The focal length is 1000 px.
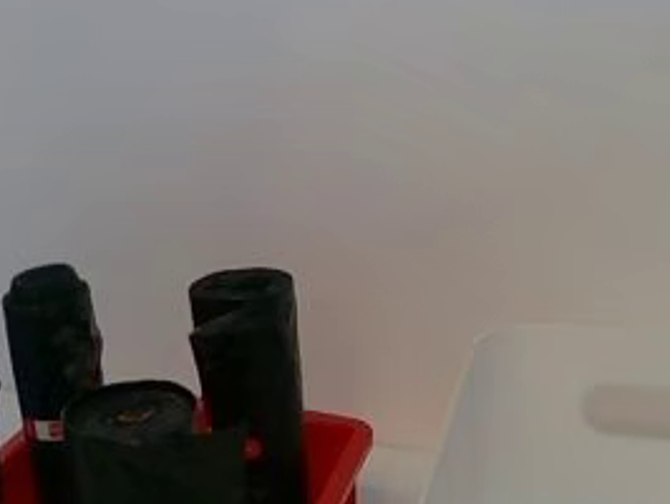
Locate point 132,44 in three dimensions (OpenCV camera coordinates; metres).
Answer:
(-0.116, -0.119, 0.576)

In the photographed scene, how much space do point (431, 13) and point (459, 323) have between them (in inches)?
7.13

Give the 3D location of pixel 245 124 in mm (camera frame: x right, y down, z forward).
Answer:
(-51, -73, 576)

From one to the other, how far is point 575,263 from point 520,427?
0.317 feet

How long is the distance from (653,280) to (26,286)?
326mm

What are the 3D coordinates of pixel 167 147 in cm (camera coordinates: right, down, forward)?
(-10.0, -6.2, 59.6)

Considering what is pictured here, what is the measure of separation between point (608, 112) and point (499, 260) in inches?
4.09

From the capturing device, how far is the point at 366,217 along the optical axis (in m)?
0.577

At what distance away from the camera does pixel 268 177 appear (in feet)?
1.919

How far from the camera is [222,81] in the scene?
1.867 feet

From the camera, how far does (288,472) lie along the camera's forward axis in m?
0.461

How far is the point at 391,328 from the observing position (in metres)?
0.602

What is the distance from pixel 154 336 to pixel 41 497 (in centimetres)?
18.4

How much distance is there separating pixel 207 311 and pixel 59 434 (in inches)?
4.07

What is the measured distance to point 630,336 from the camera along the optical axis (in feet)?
1.637

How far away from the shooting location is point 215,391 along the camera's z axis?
17.41 inches

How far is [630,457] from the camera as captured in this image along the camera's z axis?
52.0 cm

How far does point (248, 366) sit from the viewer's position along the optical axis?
434 mm

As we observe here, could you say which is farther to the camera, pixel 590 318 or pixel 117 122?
pixel 117 122
